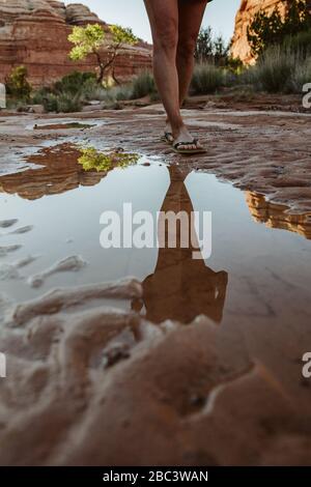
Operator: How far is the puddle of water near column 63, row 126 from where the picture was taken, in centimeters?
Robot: 384.6
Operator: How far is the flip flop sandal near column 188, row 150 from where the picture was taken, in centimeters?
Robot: 212.3
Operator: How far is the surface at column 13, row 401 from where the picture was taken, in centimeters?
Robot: 86.7
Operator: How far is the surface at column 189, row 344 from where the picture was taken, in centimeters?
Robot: 93.5
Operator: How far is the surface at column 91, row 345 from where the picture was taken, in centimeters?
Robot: 93.9
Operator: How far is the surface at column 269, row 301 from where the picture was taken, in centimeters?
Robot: 101.9
